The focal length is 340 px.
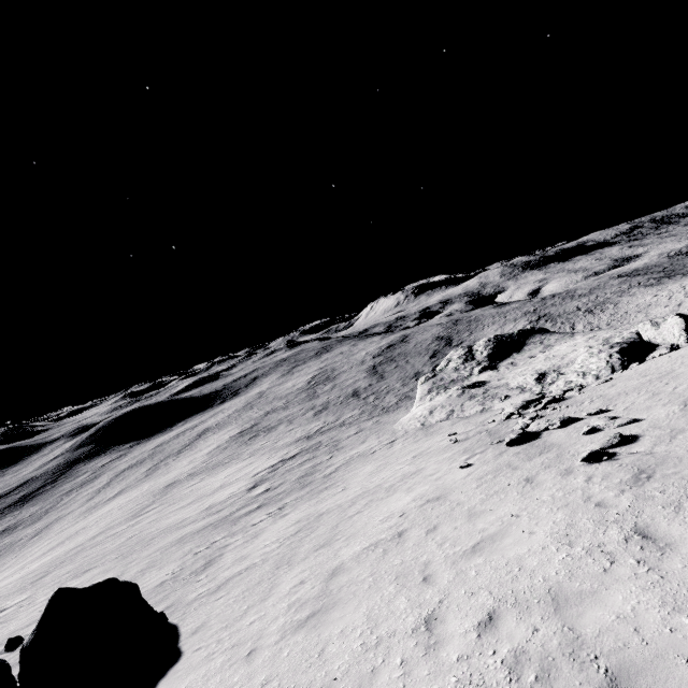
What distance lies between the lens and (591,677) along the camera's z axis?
4.10 m

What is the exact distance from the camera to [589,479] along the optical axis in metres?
8.80

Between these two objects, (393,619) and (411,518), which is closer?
(393,619)

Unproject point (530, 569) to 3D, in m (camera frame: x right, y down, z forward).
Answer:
(3.48, 4.20, 6.41)

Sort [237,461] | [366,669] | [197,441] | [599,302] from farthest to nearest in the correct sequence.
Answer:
[197,441] > [599,302] > [237,461] > [366,669]

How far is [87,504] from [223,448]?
3041 cm

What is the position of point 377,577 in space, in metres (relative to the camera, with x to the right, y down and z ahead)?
(0.82, 5.69, 8.38)

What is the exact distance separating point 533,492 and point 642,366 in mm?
16743

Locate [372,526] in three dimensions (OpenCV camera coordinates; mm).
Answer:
(975, 6236, 11773)

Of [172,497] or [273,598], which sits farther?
[172,497]

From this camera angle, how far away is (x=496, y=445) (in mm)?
15484

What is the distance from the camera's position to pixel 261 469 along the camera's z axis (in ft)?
114

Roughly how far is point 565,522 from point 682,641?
3379mm

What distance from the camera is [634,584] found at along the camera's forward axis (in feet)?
16.9

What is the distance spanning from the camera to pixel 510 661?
4719 mm

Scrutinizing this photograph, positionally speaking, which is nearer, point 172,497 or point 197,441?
point 172,497

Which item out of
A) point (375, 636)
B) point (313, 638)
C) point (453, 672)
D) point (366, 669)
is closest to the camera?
point (453, 672)

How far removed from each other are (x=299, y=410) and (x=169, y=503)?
32911mm

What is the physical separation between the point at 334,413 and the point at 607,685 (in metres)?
50.9

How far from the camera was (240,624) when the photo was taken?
8891 millimetres

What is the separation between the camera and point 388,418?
39.8 metres

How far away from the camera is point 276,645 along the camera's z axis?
735cm

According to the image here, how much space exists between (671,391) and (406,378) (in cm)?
4895
